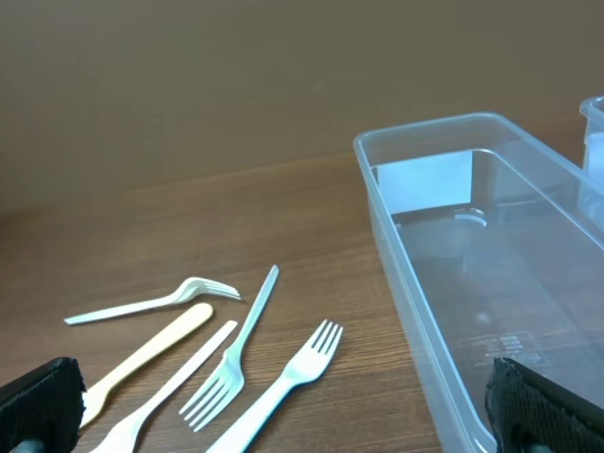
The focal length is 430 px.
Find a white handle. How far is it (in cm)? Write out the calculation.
Location: (195, 317)
Edge pixels: (100, 388), (209, 305)
Apparent span = √((209 − 100)² + (388 − 305)²) = 137 px
Actual span ≈ 10.6 cm
Distance = focal length × actual span ÷ apparent span = 430 × 10.6 ÷ 137 = 33.3 cm
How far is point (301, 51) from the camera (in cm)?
53.5
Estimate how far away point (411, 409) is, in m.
0.262
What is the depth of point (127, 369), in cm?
32.9
